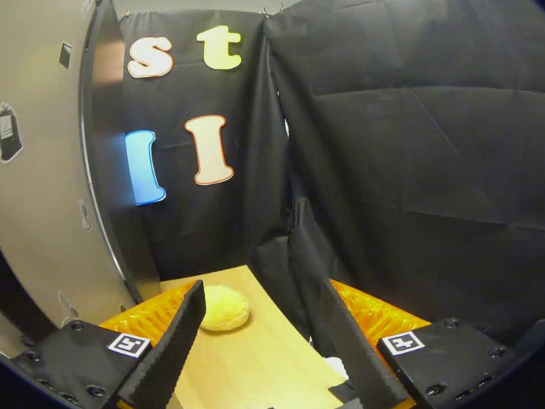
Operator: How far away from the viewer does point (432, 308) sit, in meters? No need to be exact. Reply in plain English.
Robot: Point (432, 308) appears at a camera distance of 0.57 meters.
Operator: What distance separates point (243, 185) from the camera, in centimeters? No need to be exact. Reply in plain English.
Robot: The camera sees point (243, 185) at a depth of 103 centimeters.
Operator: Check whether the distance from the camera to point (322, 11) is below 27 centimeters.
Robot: nope
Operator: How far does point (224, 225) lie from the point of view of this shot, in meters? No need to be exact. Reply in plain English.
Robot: From the lens, point (224, 225) is about 1.02 meters away.
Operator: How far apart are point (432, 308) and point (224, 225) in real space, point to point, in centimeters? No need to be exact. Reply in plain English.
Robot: In the real scene, point (432, 308) and point (224, 225) are separated by 89 centimeters, point to point.
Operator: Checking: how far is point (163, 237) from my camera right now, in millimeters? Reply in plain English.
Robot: The z-distance from the camera to point (163, 237) is 884 millimeters.
